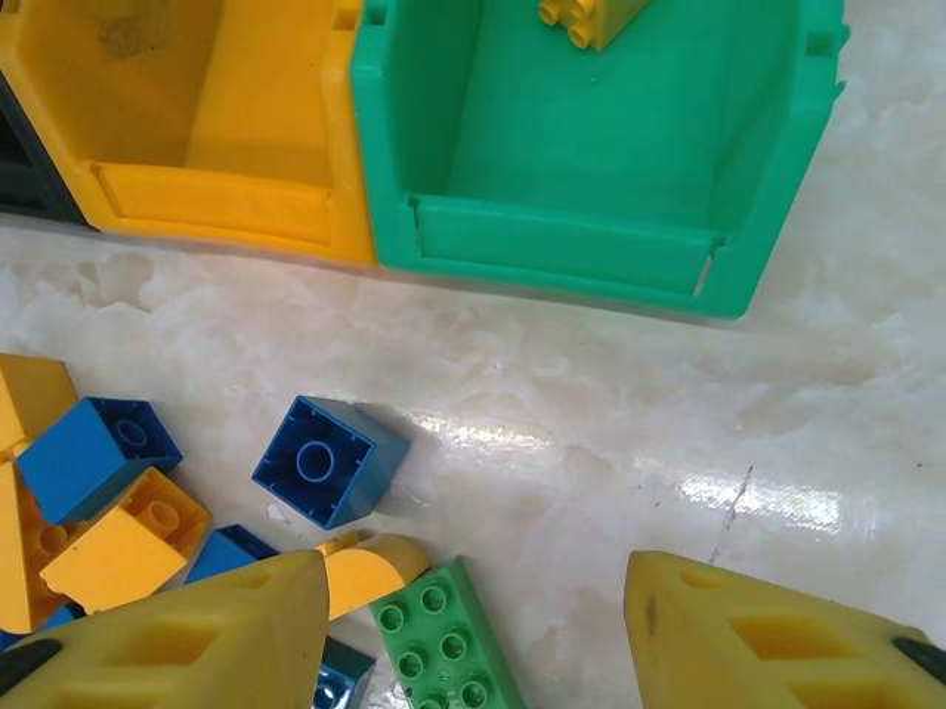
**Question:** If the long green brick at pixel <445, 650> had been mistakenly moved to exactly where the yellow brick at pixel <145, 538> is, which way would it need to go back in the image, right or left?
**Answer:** right

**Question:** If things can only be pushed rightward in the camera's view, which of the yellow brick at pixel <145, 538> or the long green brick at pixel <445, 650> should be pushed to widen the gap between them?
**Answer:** the long green brick

